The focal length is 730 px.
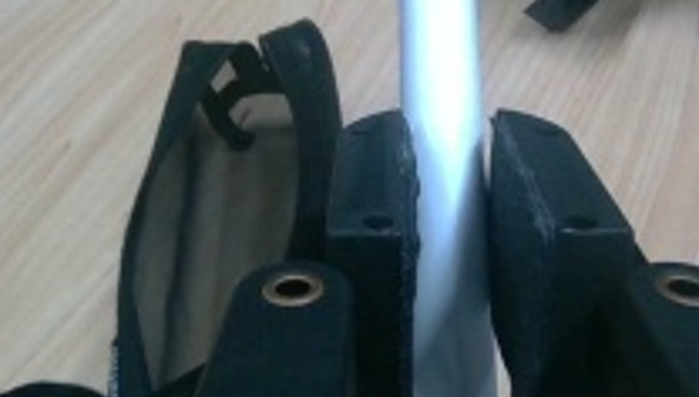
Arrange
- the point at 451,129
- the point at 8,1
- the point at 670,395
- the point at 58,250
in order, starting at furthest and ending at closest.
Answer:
the point at 8,1
the point at 58,250
the point at 451,129
the point at 670,395

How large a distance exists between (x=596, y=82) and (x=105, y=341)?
0.25m

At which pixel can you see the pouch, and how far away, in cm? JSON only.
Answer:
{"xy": [213, 203], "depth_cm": 33.7}

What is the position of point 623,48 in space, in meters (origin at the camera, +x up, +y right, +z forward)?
(0.076, 0.139, 0.358)

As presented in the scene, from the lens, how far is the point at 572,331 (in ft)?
0.26

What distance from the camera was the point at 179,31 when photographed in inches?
16.18

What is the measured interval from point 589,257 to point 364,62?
1.028 ft

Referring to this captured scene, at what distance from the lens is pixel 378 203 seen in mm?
82

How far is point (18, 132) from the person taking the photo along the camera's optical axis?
1.250 ft

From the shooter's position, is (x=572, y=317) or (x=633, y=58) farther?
(x=633, y=58)

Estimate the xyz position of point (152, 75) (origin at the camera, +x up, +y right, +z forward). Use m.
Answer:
(0.067, -0.106, 0.393)

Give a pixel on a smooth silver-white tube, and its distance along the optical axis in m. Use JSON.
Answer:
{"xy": [441, 1], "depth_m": 0.110}

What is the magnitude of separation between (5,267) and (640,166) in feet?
0.94

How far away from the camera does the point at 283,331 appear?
6.8 cm

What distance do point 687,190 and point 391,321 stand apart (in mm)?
270

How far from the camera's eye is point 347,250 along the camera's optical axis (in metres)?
0.08

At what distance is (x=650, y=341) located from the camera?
0.07 metres

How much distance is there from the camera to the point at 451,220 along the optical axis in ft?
0.32

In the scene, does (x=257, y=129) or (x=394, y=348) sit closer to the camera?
(x=394, y=348)
